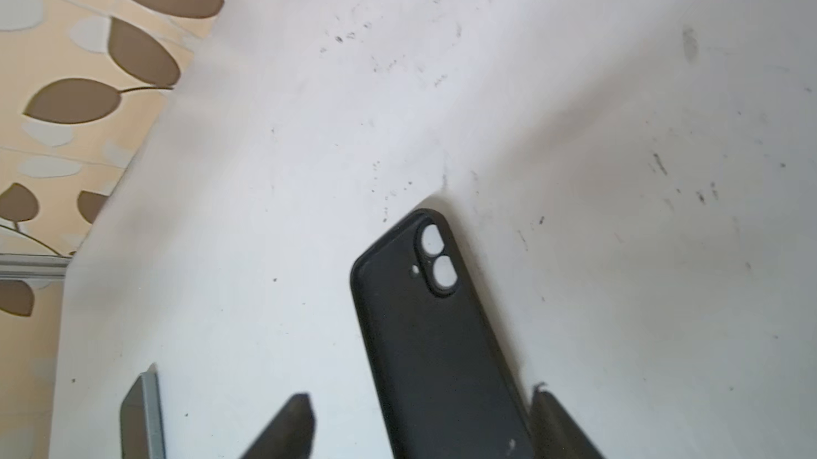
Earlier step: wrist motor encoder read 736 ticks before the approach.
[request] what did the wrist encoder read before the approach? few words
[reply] 736 ticks
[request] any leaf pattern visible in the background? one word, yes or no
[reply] Yes
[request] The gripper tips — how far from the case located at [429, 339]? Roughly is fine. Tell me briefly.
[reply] approx 10 cm
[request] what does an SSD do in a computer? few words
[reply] Stores data long-term
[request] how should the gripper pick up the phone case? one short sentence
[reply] Grip it gently by its long side edges so it doesn't bend.
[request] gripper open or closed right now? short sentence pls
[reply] The gripper is open.
